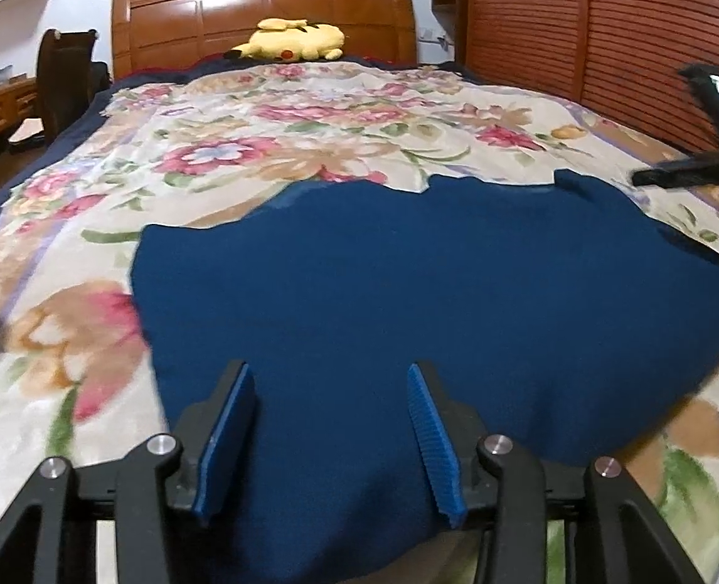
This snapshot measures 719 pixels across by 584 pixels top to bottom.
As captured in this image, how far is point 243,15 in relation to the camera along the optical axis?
1355 millimetres

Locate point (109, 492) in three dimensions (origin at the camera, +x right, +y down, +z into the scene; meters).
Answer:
(-0.052, 0.044, 0.061)

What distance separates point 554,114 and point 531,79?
0.57m

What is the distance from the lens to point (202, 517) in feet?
0.20

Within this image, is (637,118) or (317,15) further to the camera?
(317,15)

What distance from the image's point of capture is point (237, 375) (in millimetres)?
109

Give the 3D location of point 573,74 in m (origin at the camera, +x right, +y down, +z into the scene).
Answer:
(0.703, -0.679, 0.954)

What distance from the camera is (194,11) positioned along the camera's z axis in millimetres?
1275

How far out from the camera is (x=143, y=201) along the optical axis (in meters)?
0.42

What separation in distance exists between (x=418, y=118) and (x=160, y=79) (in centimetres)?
113.8

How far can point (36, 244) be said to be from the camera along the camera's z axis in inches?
13.34

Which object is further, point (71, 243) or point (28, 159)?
point (28, 159)

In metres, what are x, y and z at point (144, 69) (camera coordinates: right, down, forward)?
(-0.930, -0.967, 1.287)

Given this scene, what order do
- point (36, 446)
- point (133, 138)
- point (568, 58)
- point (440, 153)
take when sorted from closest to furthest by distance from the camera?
point (36, 446), point (440, 153), point (133, 138), point (568, 58)

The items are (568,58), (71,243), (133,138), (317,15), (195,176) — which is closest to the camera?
(71,243)

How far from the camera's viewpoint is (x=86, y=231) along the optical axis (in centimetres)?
36.0

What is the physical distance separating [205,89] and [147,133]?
0.54 meters

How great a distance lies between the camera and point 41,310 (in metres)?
0.25

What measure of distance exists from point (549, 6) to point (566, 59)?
0.699 ft

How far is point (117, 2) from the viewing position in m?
1.12

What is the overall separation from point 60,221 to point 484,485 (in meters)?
0.54

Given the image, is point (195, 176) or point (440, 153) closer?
point (195, 176)

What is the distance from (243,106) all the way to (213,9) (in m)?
0.96
